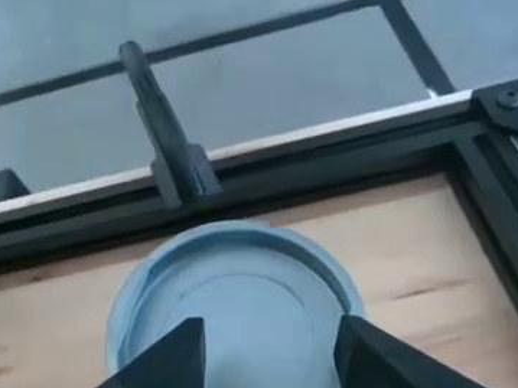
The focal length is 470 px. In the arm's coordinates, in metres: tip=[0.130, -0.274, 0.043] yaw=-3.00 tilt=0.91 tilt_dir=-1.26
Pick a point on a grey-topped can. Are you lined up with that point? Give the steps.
Grey-topped can: pixel (231, 336)
Spot straight below the gripper: (276, 340)
Gap right in the picture: about -0.011 m
Gap up in the picture: about 0.002 m
Picture right, in the arm's axes = (cos(yaw), sin(yaw)) = (cos(-3.00), sin(-3.00)) = (-0.990, -0.141)
Picture up, in the arm's axes = (-sin(yaw), cos(yaw)) = (0.141, -0.990)
Move = gap right * picture right + gap up * picture up = -0.011 * (-0.990, -0.141) + 0.002 * (0.141, -0.990) = (0.011, 0.000) m
Goal = tip + move = (0.130, -0.274) + (0.011, 0.000) = (0.141, -0.274) m
Length of the move = sqrt(0.011^2 + 0.000^2) = 0.011 m
Lined up (within 0.02 m)? 0.011 < 0.02, so yes
